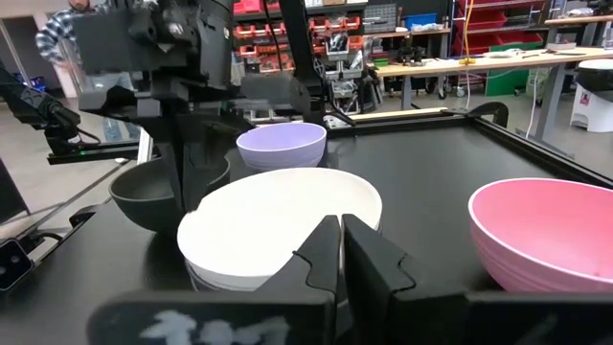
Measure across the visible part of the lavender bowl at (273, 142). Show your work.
True span: about 13.4 cm
Opposite edges: (239, 150), (325, 142)
Apparent span = sqrt((325 - 239)^2 + (150 - 142)^2) = 86 px
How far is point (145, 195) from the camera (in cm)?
43.2
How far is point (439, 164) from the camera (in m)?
0.536
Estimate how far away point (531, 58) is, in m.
2.183
